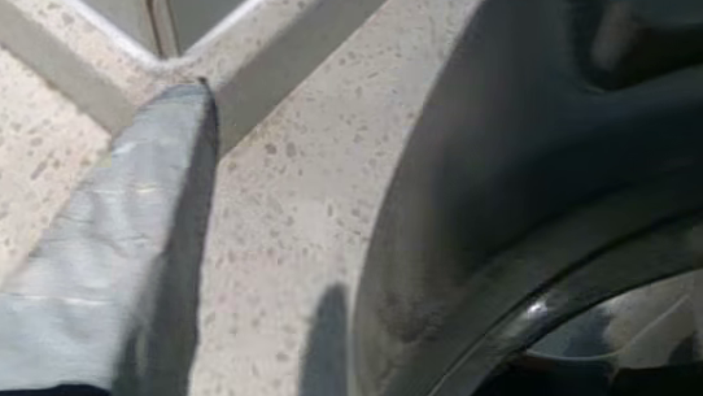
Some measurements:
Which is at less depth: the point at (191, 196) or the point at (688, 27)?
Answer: the point at (688, 27)
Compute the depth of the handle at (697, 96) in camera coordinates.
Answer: 7.6 centimeters
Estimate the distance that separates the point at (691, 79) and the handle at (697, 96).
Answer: 0.2 centimeters
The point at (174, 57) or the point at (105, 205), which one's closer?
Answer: the point at (105, 205)
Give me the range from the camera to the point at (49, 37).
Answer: 27.4 centimeters
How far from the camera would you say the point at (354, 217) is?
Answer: 29.2 centimeters
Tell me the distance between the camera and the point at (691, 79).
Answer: 7.6 centimeters
